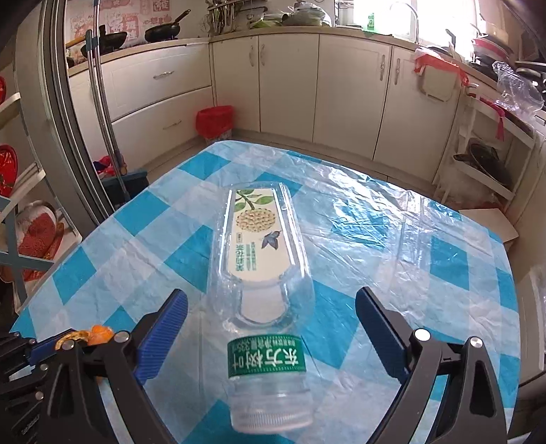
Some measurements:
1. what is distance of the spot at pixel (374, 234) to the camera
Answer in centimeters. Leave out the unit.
20
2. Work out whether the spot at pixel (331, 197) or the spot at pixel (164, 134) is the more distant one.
spot at pixel (164, 134)
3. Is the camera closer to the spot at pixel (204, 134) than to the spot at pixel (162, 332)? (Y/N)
N.
